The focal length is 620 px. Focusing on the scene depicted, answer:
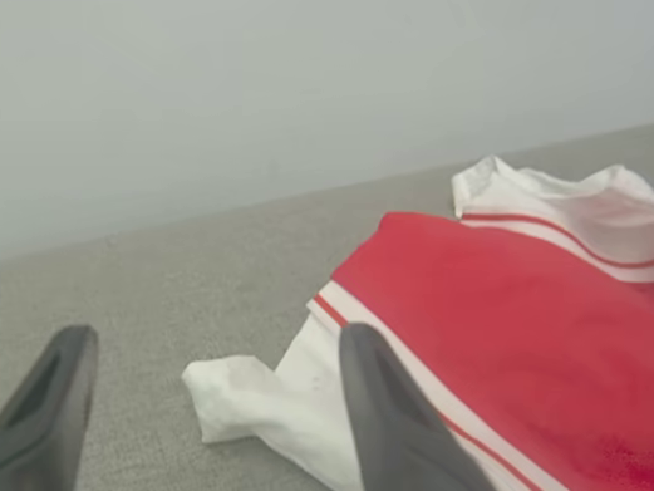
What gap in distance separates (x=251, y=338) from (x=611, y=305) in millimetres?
149

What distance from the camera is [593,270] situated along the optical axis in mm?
277

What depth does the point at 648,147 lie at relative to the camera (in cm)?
50.9

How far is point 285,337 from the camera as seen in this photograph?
0.284 m

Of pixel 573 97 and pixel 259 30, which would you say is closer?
pixel 259 30

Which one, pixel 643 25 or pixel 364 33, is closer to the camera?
pixel 364 33

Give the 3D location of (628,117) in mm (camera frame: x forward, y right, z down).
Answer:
(761, 341, -145)

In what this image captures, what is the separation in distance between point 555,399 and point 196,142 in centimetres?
38.5

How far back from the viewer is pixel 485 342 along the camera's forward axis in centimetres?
25.0

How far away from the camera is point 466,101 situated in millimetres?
643

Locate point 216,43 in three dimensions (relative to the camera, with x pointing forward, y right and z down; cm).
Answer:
(49.9, -9.0, -16.2)

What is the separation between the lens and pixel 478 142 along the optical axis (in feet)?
2.217

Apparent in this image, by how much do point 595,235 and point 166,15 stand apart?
0.343 metres

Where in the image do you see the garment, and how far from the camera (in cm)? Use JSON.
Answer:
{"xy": [570, 382], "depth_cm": 23.1}

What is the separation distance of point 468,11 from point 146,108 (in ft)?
1.013

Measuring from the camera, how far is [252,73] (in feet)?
1.721

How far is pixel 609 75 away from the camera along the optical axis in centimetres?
71.7

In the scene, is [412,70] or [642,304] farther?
[412,70]
